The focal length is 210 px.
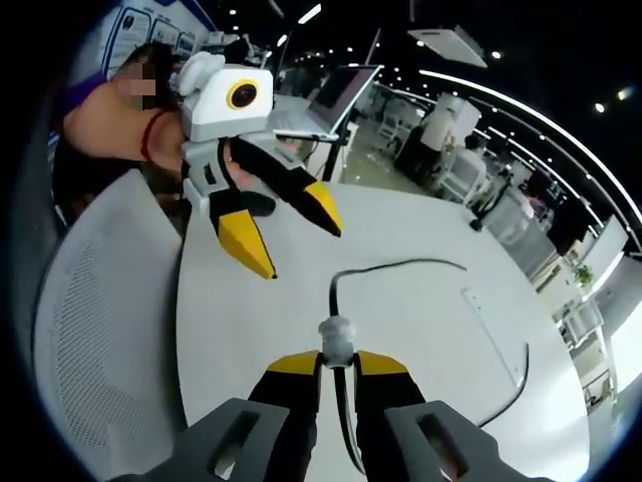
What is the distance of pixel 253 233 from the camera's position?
0.428 feet

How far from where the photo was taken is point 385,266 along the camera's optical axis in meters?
0.428

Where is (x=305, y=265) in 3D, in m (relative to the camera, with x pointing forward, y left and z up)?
(0.368, 0.043, -0.027)

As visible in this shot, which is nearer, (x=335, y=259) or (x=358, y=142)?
(x=335, y=259)

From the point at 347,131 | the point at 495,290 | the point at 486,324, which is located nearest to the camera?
the point at 486,324

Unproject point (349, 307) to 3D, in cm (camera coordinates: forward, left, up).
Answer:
(33.0, -3.1, -9.2)

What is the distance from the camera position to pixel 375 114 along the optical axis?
435.3 centimetres

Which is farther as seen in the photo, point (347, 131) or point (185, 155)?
point (347, 131)

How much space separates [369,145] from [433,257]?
175.65 inches

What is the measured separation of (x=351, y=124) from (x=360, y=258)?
6.224 ft

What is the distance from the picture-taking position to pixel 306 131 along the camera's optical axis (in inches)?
19.22

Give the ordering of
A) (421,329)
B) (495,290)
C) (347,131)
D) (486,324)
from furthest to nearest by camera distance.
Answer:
(347,131) → (495,290) → (486,324) → (421,329)

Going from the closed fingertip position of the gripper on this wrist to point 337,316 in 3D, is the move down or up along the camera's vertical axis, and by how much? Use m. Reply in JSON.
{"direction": "up", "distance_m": 0.023}

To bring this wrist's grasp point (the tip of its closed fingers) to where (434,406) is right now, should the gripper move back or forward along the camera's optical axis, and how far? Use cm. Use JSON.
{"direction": "back", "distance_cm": 7.5}

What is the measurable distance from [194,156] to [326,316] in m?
0.267

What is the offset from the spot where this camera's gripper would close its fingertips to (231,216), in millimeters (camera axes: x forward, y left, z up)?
(2, 69, 84)

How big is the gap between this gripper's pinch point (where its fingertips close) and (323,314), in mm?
186

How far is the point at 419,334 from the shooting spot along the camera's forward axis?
1.063 ft

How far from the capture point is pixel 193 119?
0.362ft

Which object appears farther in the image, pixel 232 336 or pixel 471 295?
pixel 471 295

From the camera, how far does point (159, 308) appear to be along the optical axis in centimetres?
22.3

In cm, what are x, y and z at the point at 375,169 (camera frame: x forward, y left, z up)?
(314.1, -71.5, 127.7)

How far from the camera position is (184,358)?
0.632 ft

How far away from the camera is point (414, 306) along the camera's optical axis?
370 millimetres

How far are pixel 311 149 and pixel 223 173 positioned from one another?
193.1cm

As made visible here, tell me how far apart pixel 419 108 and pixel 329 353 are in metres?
5.214

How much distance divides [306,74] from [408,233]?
4730 mm
